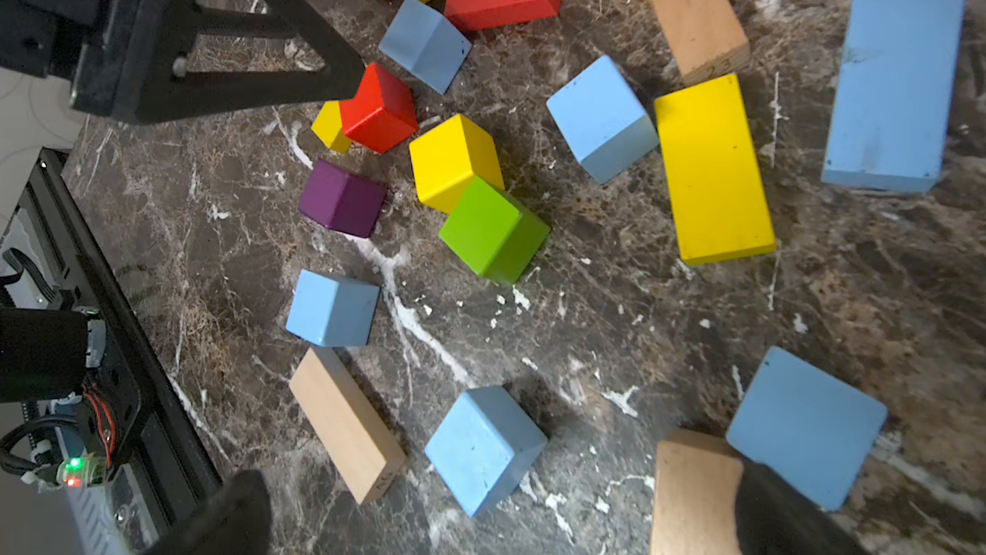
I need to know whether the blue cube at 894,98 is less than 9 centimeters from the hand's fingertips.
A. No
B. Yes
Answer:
A
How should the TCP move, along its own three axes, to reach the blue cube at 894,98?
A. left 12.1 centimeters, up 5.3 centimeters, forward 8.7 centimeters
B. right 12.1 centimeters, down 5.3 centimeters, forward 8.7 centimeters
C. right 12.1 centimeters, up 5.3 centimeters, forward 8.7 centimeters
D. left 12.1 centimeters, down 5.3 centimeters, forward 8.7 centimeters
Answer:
C
